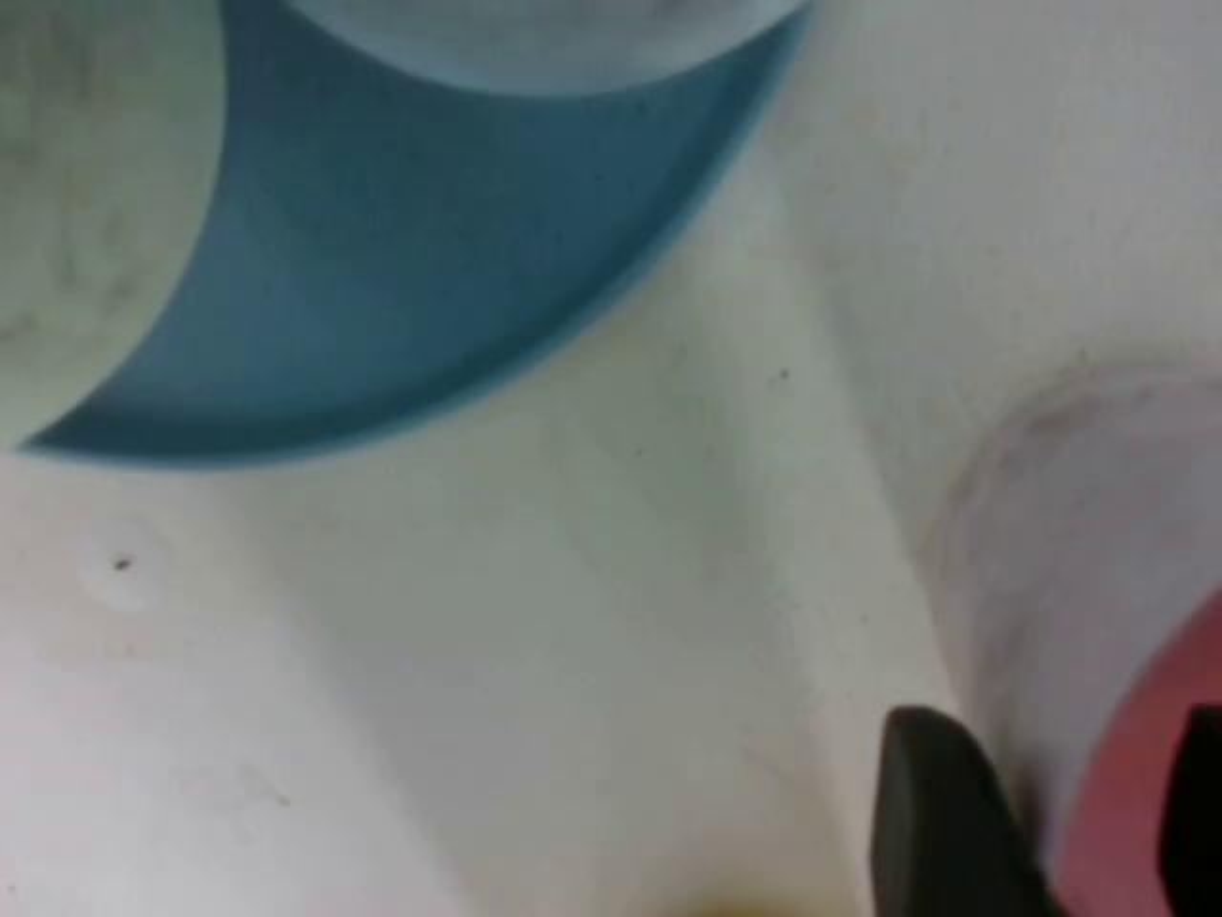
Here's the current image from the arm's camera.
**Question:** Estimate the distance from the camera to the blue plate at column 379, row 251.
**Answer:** 18.0 cm

